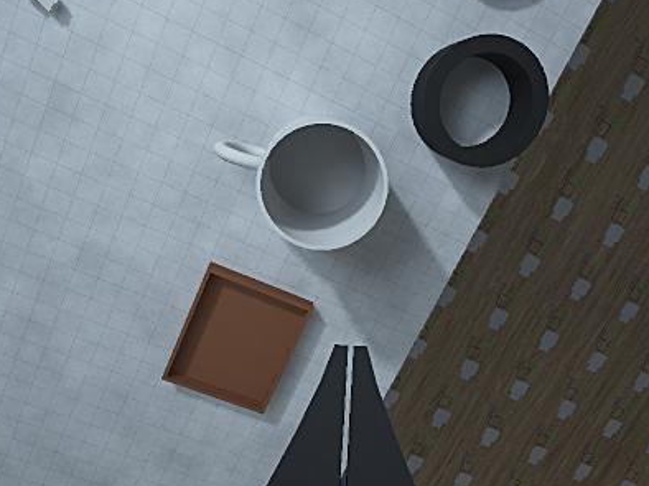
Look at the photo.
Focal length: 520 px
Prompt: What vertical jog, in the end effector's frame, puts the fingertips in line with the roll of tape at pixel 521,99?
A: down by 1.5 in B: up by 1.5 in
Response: B

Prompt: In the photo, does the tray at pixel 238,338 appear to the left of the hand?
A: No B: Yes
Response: B

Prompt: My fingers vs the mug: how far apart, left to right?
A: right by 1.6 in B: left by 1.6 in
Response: B

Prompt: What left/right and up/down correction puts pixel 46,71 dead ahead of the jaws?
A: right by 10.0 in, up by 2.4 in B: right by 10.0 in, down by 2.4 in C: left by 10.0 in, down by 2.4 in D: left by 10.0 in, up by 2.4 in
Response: D

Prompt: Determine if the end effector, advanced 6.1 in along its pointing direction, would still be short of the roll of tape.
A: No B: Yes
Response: B

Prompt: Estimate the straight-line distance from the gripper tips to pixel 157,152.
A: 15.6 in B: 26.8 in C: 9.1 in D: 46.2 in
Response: A

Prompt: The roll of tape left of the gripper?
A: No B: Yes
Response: A

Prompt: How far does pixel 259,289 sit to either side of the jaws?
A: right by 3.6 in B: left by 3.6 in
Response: B

